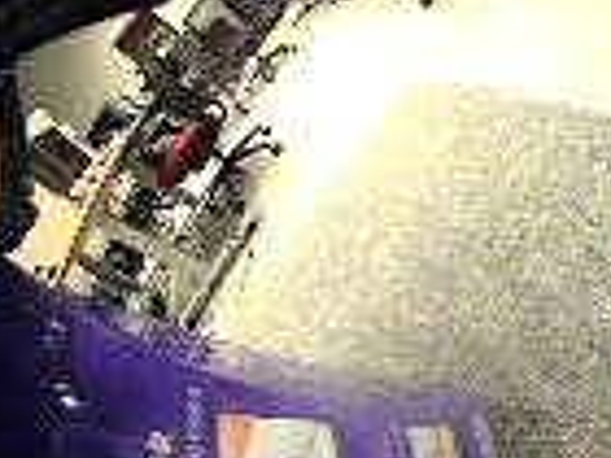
the spot at pixel column 582, row 294 depth from viewpoint (centimeters): 7.3
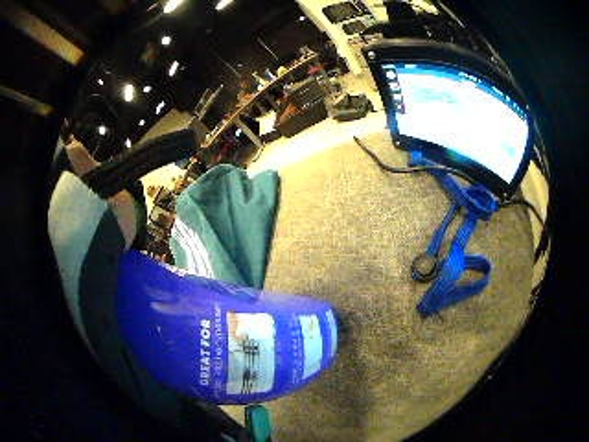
the spot at pixel column 374, row 140 depth from viewpoint (centimeters): 14.2
